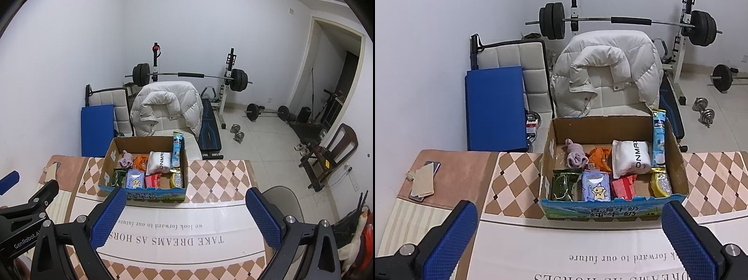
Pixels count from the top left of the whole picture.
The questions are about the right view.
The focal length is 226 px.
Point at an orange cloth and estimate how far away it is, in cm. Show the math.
Location: (600, 156)
Opposite edges: (599, 147), (599, 170)
Apparent size = 170 − 147 = 23 px
Real size ≈ 6.0 cm
Distance from the camera = focal length × real size / apparent size = 226 × 6.0 / 23 = 59.0 cm
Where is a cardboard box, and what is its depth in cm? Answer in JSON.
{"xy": [613, 212], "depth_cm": 47.9}
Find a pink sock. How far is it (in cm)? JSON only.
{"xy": [576, 156], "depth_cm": 56.8}
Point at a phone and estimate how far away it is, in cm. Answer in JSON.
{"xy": [435, 167], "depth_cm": 65.3}
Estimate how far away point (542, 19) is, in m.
1.533
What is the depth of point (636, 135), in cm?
63.7
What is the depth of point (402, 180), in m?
0.606
